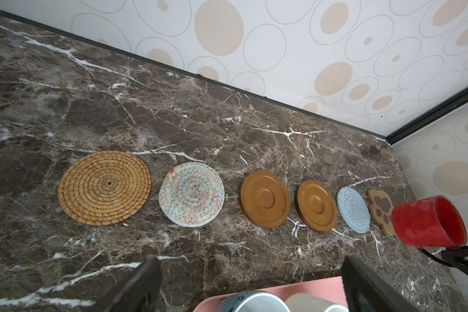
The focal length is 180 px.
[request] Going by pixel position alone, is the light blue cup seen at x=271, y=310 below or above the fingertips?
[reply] Below
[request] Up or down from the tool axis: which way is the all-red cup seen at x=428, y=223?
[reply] Down
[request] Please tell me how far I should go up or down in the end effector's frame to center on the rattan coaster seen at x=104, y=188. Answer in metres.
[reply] Down 0.058 m
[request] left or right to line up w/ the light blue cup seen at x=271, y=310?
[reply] Right
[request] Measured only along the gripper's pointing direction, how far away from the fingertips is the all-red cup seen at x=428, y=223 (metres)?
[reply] 0.193 m
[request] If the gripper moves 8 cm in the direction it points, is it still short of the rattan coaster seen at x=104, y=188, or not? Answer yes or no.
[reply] Yes
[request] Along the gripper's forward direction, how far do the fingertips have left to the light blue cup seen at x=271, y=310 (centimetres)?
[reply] 5.3 cm
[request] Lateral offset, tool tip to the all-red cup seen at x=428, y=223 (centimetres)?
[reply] Right 33.0 cm
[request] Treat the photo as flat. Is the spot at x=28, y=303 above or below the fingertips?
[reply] Below
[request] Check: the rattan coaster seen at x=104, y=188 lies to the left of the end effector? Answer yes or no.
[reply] Yes
